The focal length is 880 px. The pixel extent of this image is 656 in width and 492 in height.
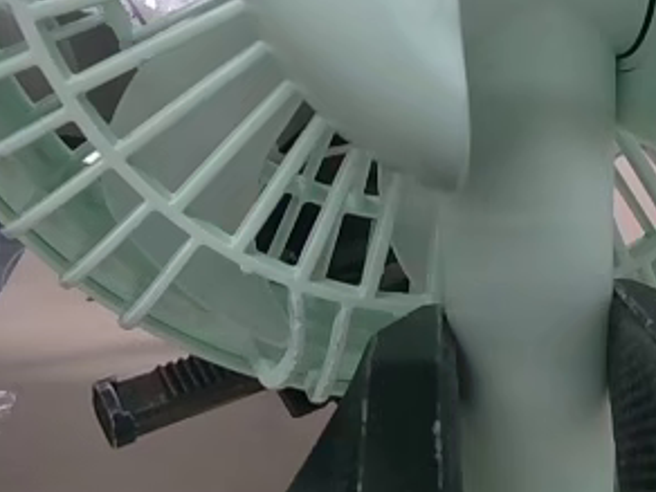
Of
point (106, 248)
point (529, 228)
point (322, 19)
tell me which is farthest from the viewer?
point (106, 248)

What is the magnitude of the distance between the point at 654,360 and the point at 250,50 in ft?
0.20

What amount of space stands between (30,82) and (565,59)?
6.4cm

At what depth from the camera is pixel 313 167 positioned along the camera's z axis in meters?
0.11

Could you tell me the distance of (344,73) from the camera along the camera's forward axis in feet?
0.20

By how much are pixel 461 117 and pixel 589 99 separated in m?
0.02

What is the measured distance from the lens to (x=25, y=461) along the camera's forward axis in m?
0.27

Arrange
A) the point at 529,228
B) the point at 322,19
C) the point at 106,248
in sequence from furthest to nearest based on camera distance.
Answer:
the point at 106,248, the point at 529,228, the point at 322,19

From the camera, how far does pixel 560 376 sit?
0.292ft

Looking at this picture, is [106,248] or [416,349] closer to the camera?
[416,349]

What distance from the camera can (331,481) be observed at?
0.227ft

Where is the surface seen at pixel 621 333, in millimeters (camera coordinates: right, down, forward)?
(28, 8, 82)

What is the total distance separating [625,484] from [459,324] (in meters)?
0.02

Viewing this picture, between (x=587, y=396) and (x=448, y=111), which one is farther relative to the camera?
(x=587, y=396)

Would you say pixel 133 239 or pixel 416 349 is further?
pixel 133 239

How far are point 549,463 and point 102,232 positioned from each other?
0.06 meters

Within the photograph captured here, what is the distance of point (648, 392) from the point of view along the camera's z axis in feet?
0.23

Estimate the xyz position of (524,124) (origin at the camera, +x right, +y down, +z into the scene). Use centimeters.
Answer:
(1.8, -1.1, 7.8)

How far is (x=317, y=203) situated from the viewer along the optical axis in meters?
0.11

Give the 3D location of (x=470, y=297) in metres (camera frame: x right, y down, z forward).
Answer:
(0.014, 0.005, 0.087)

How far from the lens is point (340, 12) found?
0.06m

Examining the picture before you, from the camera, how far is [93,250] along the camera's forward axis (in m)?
0.10
